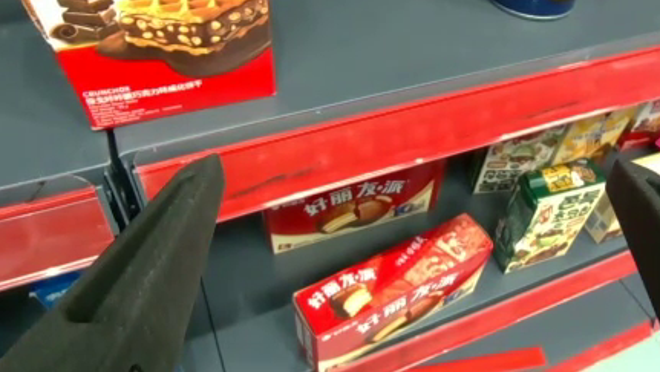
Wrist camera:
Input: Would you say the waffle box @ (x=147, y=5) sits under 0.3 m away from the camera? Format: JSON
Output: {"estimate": true}
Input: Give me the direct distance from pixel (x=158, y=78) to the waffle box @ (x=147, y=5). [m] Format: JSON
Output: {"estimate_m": 0.036}
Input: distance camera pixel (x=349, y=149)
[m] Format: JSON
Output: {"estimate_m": 0.267}
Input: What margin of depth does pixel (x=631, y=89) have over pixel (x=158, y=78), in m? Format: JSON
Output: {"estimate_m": 0.081}
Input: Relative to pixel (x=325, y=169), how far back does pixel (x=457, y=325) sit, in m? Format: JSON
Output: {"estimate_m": 0.279}
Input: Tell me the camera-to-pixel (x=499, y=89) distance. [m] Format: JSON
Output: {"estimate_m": 0.277}
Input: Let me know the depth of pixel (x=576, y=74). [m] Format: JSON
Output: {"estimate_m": 0.289}
